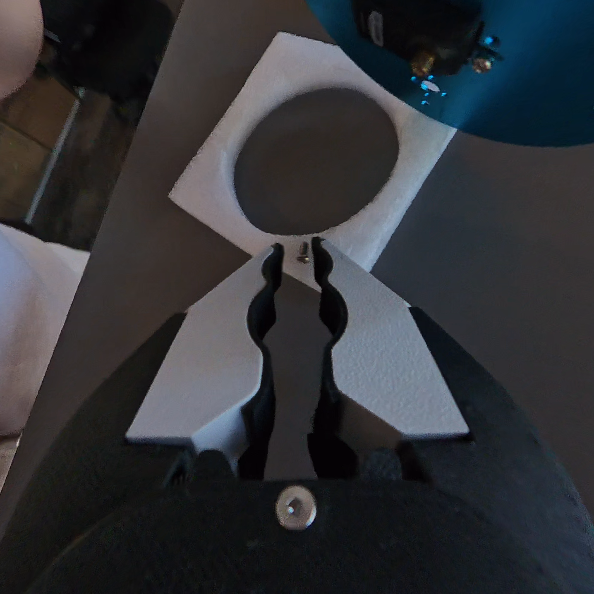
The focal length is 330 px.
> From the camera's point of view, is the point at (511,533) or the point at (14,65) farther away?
The point at (14,65).
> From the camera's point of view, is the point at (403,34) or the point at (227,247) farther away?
The point at (227,247).
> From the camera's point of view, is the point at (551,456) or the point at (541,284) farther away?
The point at (541,284).
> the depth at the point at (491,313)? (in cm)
About 13.7 centimetres.
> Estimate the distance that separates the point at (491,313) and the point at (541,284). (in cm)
About 2.3 centimetres.
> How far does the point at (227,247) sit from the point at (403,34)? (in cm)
About 12.4 centimetres.
